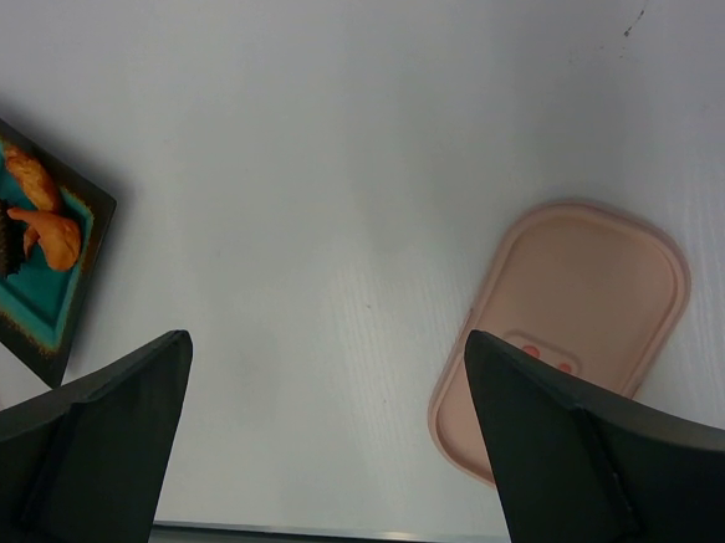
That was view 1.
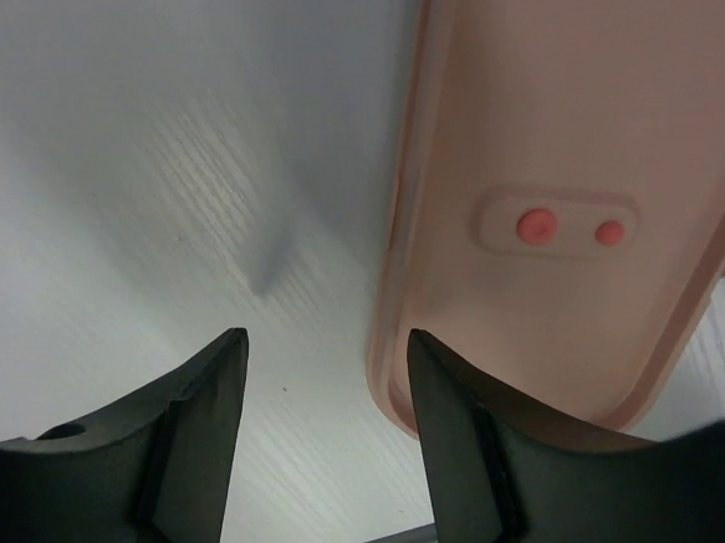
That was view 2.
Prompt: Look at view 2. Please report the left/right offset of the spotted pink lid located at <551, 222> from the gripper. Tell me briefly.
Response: Looks like 6.6 centimeters right.

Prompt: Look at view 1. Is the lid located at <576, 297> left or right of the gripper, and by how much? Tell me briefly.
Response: Approximately 14.5 centimeters right.

